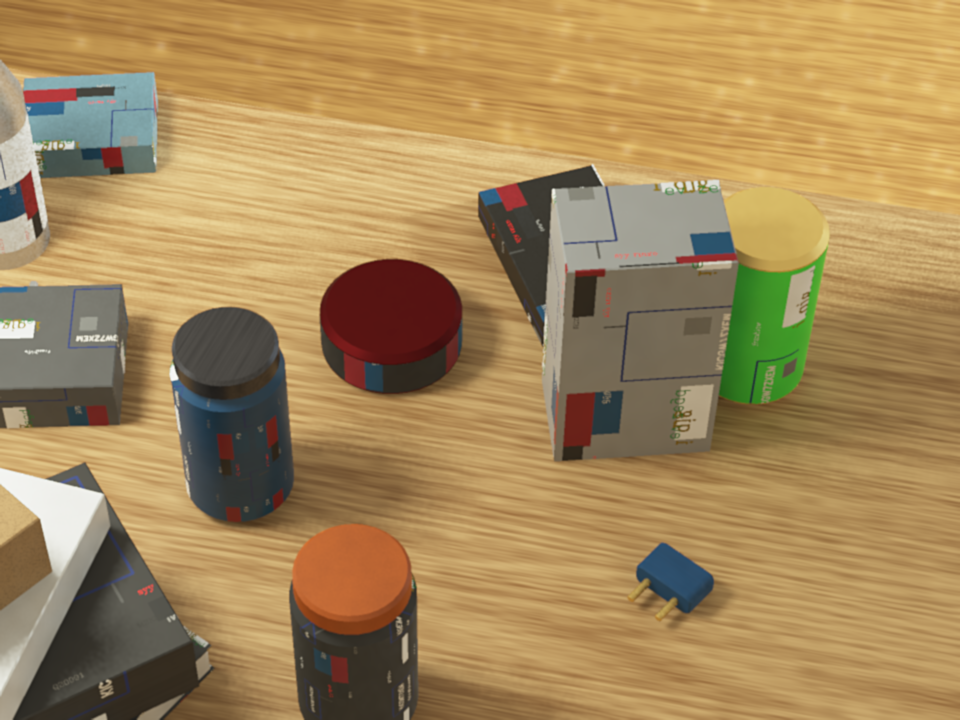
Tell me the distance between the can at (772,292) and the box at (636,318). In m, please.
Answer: 0.089 m
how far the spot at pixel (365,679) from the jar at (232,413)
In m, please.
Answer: 0.164 m
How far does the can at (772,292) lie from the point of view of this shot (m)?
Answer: 1.189 m
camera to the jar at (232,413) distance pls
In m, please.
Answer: 1.126 m
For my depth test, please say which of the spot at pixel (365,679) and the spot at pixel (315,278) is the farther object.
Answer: the spot at pixel (315,278)
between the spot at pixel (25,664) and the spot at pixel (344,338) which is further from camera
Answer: the spot at pixel (344,338)
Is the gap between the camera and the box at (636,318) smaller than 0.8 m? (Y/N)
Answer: N
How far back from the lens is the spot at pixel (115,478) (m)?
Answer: 1.223 m
